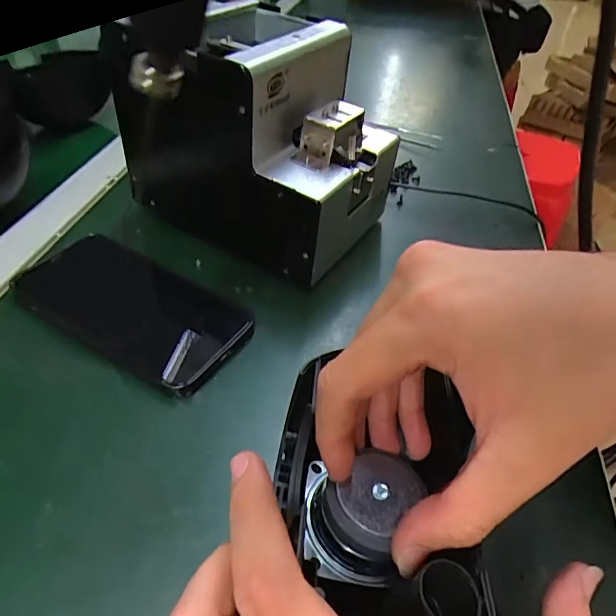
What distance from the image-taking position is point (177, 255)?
39.3 centimetres

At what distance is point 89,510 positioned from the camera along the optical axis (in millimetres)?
231

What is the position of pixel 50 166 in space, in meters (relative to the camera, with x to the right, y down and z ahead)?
(-0.284, -0.156, 0.523)

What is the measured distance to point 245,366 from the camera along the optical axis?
0.30 m

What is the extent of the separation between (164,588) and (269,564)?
11.9 centimetres

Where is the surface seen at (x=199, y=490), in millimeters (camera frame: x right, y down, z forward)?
(-56, 93, 244)

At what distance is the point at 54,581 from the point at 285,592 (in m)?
0.15

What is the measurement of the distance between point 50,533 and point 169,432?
2.78 inches

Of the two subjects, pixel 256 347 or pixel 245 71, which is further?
pixel 256 347

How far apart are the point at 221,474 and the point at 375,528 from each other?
10.0 cm

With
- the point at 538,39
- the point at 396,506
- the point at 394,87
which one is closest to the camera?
the point at 396,506

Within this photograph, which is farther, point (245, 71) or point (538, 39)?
point (538, 39)

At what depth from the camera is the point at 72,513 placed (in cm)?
22.9

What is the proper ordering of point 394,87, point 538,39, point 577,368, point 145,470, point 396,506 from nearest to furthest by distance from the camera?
point 577,368
point 396,506
point 145,470
point 394,87
point 538,39

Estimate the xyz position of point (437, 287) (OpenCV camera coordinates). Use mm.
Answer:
(41, -6, 149)

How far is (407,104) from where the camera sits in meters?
0.62

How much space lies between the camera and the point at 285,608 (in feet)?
0.38

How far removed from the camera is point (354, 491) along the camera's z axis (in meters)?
0.19

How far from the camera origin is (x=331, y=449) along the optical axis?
6.95 inches

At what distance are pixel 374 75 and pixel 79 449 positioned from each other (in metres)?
0.72

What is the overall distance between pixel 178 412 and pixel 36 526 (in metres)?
0.09

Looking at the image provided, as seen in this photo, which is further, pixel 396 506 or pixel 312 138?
pixel 312 138

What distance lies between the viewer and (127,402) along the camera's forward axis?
275 mm
